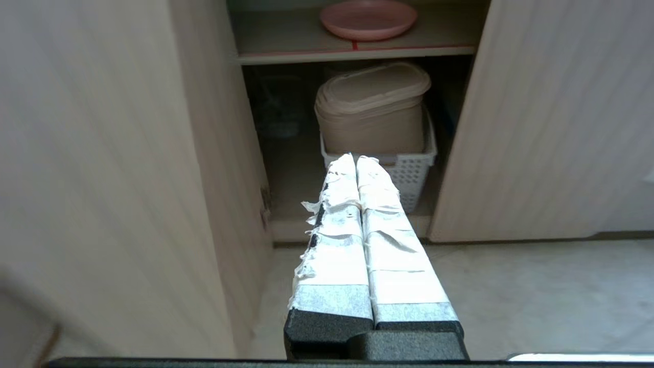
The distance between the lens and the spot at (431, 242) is 88.8 cm.
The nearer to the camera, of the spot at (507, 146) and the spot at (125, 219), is the spot at (125, 219).
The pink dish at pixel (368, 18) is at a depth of 71.4 cm.
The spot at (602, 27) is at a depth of 47.3 cm.
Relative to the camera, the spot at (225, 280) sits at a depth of 53.7 cm.
